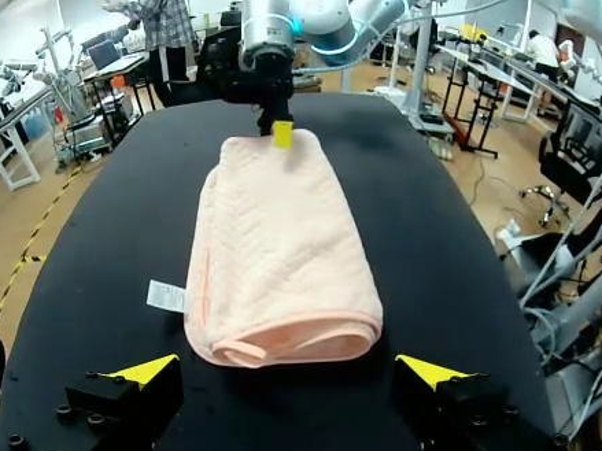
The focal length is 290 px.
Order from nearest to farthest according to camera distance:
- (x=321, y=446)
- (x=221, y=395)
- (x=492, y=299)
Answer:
1. (x=321, y=446)
2. (x=221, y=395)
3. (x=492, y=299)

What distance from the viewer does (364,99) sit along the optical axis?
0.702 metres

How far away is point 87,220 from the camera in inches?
15.15

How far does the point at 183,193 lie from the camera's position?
0.422 m

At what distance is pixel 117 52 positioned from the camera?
1.622 m

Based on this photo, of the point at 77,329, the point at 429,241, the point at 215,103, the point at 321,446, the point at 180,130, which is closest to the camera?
the point at 321,446

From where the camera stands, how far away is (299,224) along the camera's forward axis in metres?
0.310

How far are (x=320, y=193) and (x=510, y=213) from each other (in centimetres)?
178.2

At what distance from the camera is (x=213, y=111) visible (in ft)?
2.122

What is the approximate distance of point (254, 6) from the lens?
1.334 feet

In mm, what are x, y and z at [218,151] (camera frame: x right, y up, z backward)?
(-148, 138, -506)

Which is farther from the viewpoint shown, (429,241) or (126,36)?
(126,36)

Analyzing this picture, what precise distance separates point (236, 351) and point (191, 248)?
17.8 cm

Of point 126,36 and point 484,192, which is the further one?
point 126,36

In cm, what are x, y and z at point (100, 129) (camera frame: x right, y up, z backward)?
(-155.2, 80.2, -180.8)

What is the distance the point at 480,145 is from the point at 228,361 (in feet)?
7.983

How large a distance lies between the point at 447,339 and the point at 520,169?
8.104ft

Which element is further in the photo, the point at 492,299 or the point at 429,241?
the point at 429,241

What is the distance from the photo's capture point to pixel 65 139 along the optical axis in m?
1.857

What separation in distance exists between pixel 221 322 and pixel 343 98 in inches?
25.80

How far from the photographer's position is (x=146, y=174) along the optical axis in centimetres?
46.6

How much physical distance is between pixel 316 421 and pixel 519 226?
1.835 meters

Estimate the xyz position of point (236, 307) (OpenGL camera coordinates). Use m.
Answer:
(-0.054, -0.069, -0.233)
